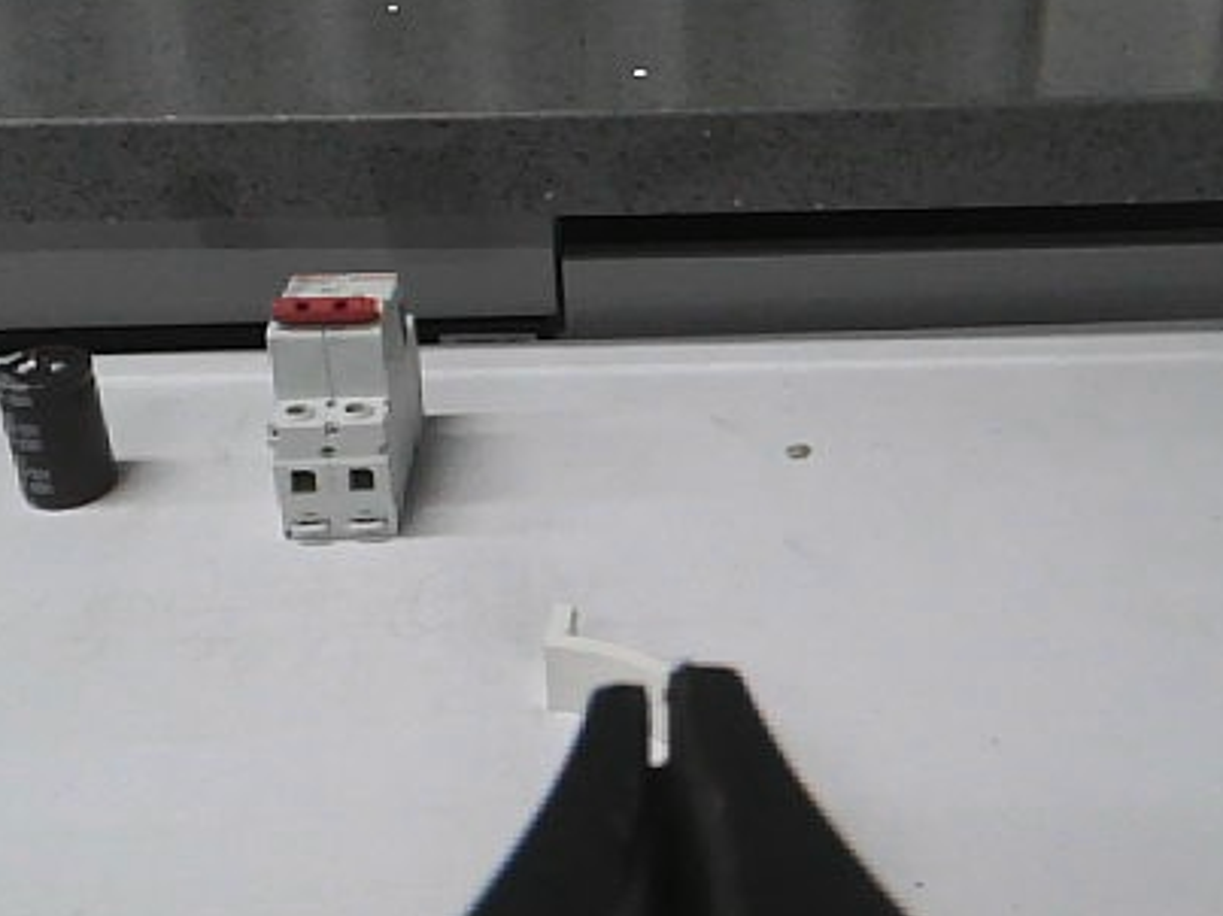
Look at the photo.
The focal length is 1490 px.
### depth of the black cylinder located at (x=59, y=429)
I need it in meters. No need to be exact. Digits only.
0.47

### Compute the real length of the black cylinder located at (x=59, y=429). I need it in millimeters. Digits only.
54

